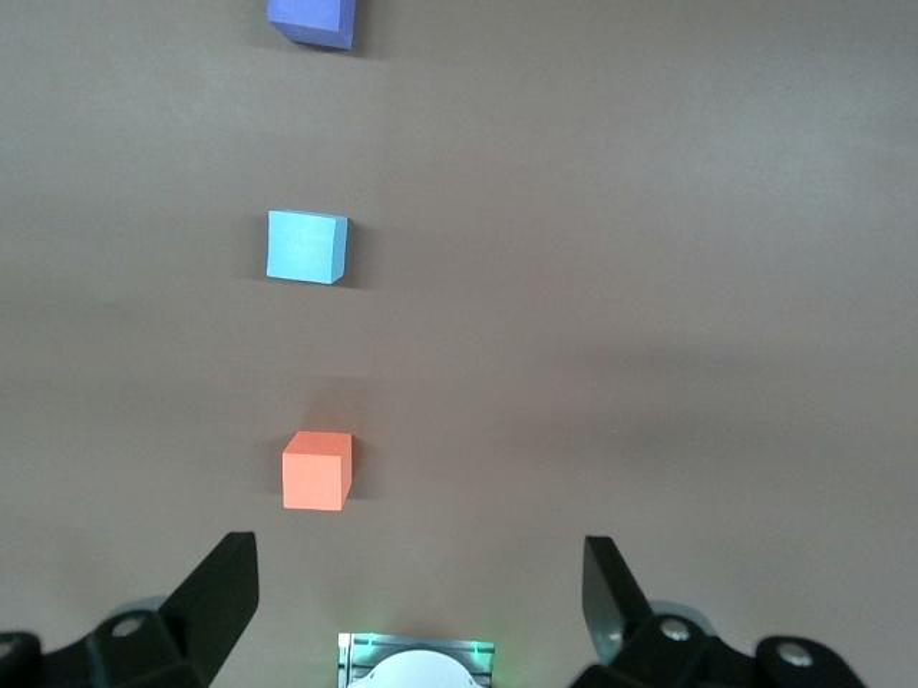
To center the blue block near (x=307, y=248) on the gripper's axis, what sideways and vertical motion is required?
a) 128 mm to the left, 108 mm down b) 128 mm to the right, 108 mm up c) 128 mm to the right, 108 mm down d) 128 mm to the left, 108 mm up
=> d
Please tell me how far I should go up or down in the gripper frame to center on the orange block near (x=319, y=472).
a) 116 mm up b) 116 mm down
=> b
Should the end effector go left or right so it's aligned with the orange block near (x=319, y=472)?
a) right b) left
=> b
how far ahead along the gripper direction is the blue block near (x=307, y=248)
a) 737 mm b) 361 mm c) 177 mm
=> b
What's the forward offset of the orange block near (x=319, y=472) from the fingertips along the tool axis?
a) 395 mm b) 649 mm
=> a
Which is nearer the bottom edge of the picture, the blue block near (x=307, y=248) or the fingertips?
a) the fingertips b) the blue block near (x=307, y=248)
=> a
